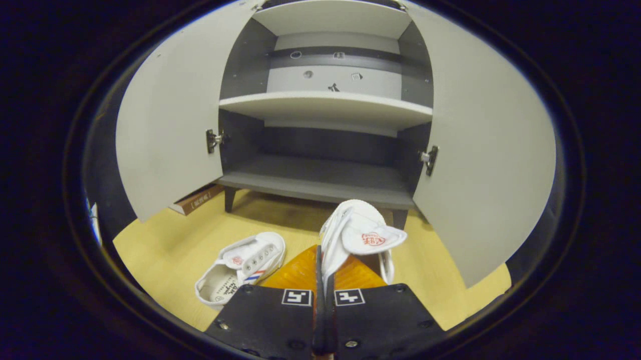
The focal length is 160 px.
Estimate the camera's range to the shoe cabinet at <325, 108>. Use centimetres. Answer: about 31.6 cm
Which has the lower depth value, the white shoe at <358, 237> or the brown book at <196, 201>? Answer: the white shoe
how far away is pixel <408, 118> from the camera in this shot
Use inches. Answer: about 11.1 in
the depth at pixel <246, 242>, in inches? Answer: about 9.2 in
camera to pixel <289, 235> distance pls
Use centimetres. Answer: about 35.8 cm
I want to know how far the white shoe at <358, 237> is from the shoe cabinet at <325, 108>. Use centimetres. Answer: about 30.6 cm
